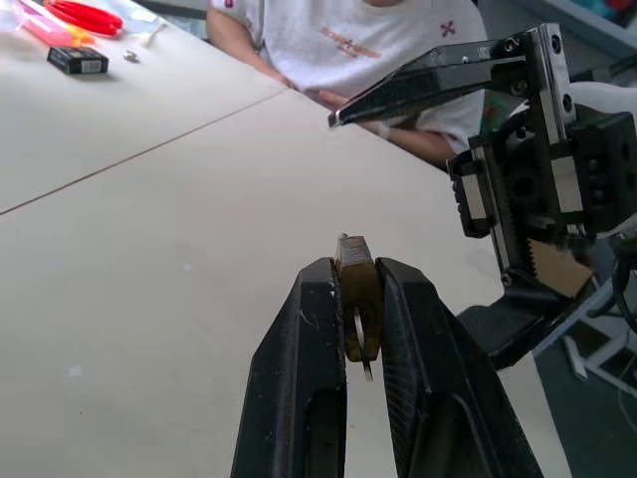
Tell me by how much the surface at (358, 37) is farther from the camera than the surface at (321, 291).
The gap is 62.8 cm.
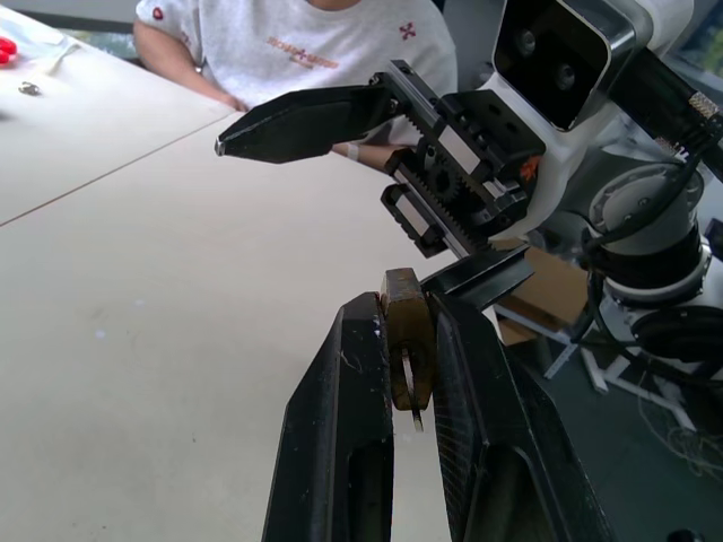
Tell me by how much the surface at (399, 303) is farther from the camera than the surface at (555, 437).
The gap is 3.1 cm.
